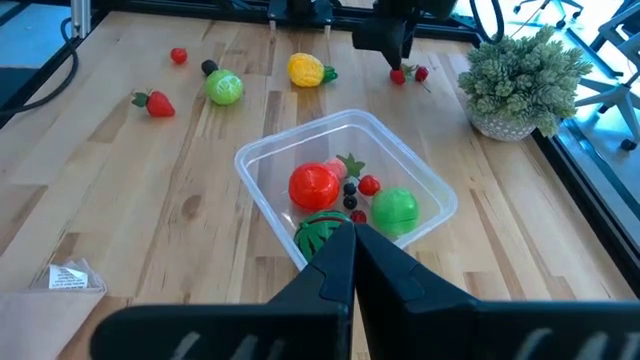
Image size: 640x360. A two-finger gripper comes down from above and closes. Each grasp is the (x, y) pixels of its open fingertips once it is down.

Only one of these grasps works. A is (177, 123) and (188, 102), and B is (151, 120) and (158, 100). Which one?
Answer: B

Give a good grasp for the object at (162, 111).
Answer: [[128, 110], [180, 109]]

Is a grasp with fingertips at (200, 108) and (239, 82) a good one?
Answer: Yes

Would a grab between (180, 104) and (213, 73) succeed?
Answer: No

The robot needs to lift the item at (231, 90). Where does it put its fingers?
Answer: [[200, 98], [250, 94]]

